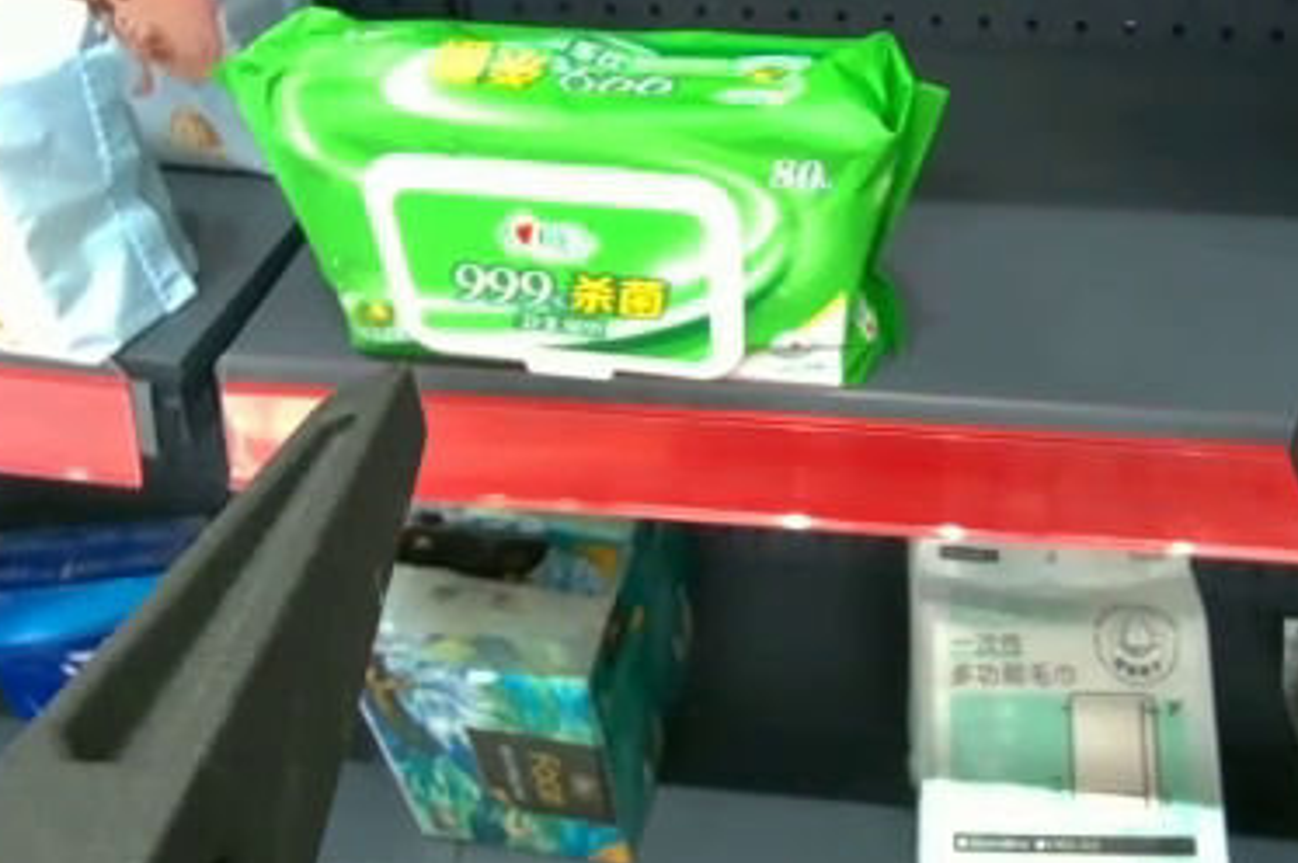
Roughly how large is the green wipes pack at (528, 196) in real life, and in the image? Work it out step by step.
Physical size ≈ 18.4 cm
Edge pixels: (281, 184), (896, 214)
Size in the image = √((896 − 281)² + (214 − 184)²) = 616 px
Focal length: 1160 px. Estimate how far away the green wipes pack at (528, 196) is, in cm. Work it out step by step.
Distance = focal length × physical size ÷ size in the image = 1160 × 18.4 ÷ 616 = 34.6 cm
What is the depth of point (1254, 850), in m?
0.693
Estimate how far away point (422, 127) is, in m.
0.328
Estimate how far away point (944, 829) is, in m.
0.636
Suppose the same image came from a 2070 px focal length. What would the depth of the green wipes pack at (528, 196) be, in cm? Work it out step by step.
Distance = focal length × physical size ÷ size in the image = 2070 × 18.4 ÷ 616 = 61.8 cm
